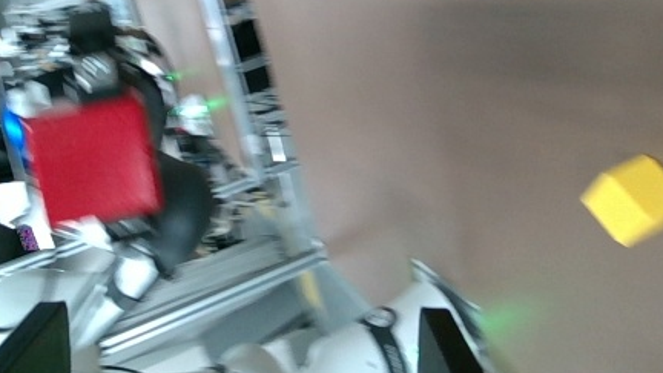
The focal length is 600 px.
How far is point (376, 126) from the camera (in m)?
1.041
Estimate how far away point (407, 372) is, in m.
0.915
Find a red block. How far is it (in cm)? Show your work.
Position in the image: (122, 184)
Edges: (35, 177), (153, 149)
Span in the image = √((153 − 35)² + (177 − 149)²) = 121 px
Physical span ≈ 6.4 cm
Distance from the camera = focal length × physical span ÷ span in the image = 600 × 6.4 ÷ 121 = 31.7 cm
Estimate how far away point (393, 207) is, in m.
1.090
